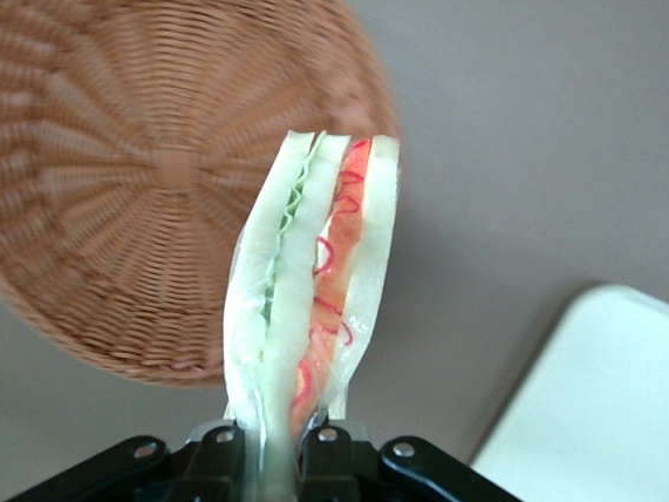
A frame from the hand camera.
- Is the basket near (122, 177) nearer than 20 centimeters to the camera or not? Format: JSON
- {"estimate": false}
- Is the spot at pixel (339, 45) nearer than 18 centimeters to the camera or not? Format: JSON
- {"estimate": false}
- Is the tray near (603, 424) nearer than 82 centimeters to the camera or not? Format: JSON
- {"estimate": true}
- Is the sandwich near (314, 283) nearer than 30 centimeters to the camera or not? Format: JSON
- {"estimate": true}
- Is the spot at pixel (411, 27) nearer than 60 centimeters to the camera or not? Format: JSON
- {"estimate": true}
- Is the spot at pixel (300, 353) nearer than 20 centimeters to the camera or not? Format: JSON
- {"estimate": true}
- Estimate the true distance between the basket near (122, 177) and the sandwich near (314, 283). I need it in centimeters. Format: JSON
- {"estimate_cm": 23.2}
- Distance between the spot at pixel (230, 483) and the tray near (603, 424) please
I need it in centimeters. Format: JSON
- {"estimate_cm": 36.3}
